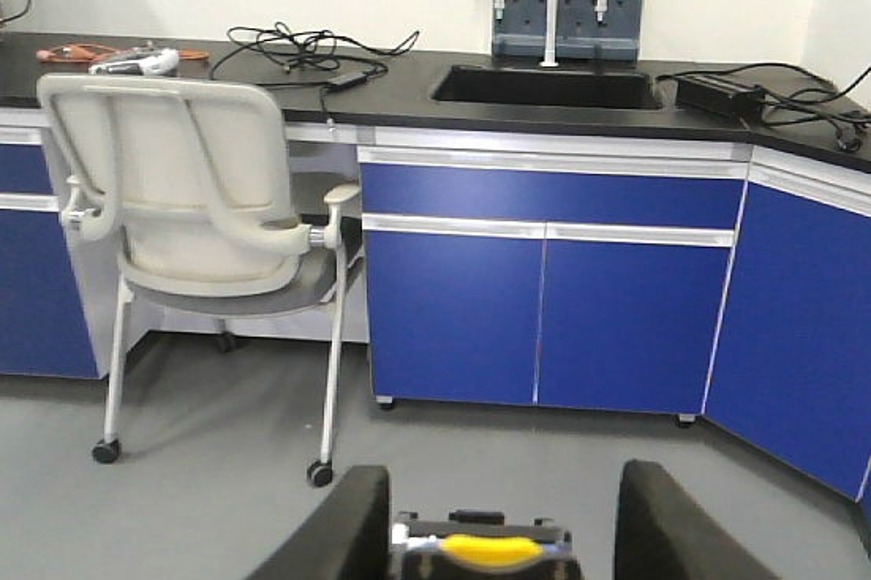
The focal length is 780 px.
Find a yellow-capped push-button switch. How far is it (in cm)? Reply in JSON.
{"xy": [481, 550], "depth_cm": 10.1}
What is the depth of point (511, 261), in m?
1.701
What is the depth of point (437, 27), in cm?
217.6
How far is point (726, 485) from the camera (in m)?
1.745
